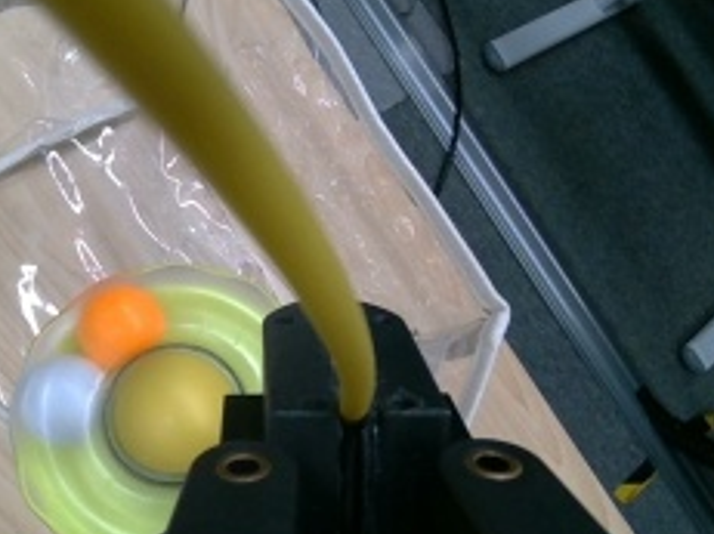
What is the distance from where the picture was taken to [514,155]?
1.488 meters

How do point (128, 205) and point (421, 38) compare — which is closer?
point (128, 205)

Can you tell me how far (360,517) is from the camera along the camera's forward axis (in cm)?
8.4

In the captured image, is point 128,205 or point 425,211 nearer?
point 128,205

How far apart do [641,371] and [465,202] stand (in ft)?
1.735

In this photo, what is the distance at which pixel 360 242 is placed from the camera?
50.6cm

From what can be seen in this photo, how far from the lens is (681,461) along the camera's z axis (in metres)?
1.477

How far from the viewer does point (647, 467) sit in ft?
4.695

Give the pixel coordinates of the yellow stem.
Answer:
(193,109)

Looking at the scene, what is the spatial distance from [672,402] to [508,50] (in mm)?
828

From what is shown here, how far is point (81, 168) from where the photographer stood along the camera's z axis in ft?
1.410

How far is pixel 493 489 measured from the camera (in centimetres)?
7.1

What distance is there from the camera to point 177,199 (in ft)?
1.483

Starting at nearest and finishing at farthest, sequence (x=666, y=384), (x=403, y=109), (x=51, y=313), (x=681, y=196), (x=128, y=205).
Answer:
(x=51, y=313)
(x=128, y=205)
(x=403, y=109)
(x=666, y=384)
(x=681, y=196)

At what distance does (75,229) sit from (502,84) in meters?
1.260

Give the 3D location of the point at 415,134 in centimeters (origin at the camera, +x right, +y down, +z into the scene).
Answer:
(11.3, -26.5, 139.3)

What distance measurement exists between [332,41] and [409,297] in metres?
0.210

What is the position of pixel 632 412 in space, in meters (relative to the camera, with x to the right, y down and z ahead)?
(0.566, 0.305, 1.457)
